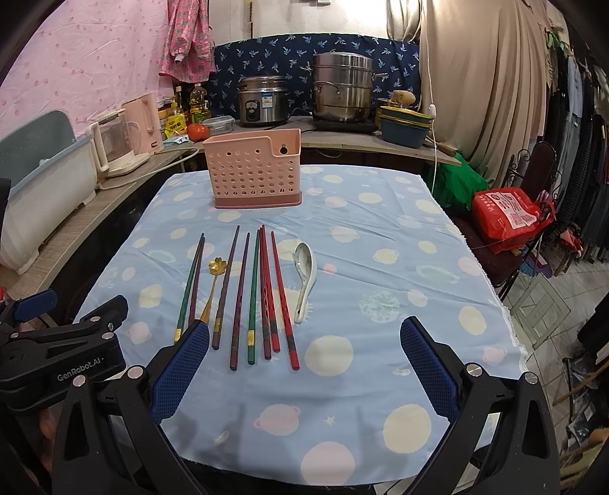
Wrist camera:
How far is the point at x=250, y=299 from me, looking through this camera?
The point at x=250, y=299 sits about 29.4cm away.
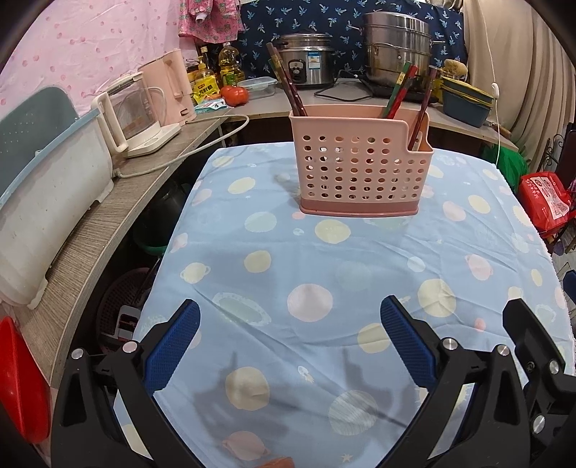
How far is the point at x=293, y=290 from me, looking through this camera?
The point at x=293, y=290 sits about 24.5cm away.
